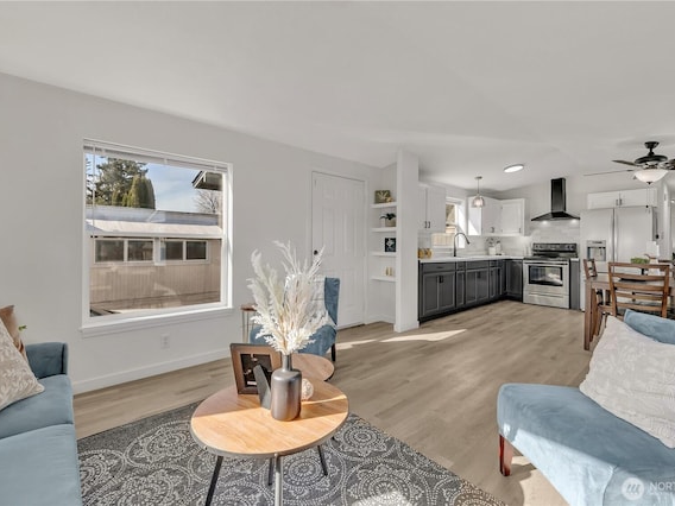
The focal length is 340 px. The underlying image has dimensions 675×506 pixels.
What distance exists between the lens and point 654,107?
2.96 m

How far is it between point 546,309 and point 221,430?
247 inches

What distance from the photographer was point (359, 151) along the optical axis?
4460 millimetres

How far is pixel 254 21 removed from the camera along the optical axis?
1.98m

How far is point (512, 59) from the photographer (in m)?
2.30

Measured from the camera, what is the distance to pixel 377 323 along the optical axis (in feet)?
16.5

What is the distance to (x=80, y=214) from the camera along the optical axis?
9.20 feet

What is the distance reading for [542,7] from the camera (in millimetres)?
1782

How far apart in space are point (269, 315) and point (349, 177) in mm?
3640

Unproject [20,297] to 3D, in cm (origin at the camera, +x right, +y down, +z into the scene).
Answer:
(-229, 32, 255)

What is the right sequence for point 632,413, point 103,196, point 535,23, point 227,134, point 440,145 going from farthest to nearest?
point 440,145
point 227,134
point 103,196
point 535,23
point 632,413

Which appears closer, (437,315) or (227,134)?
(227,134)

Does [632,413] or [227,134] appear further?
[227,134]

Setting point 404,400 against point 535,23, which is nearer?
point 535,23

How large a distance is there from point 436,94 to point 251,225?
2.24m

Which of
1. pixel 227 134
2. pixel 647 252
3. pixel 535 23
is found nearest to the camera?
pixel 535 23

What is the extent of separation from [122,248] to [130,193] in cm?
50

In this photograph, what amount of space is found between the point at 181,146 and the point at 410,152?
2.84 m

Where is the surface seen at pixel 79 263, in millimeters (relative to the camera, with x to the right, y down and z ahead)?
(-2065, 81, 2800)

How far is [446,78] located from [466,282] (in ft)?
13.1

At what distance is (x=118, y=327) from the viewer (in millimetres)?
2947

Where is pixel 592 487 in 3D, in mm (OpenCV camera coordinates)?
(937, 860, 1203)

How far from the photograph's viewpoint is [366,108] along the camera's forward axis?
3167 mm
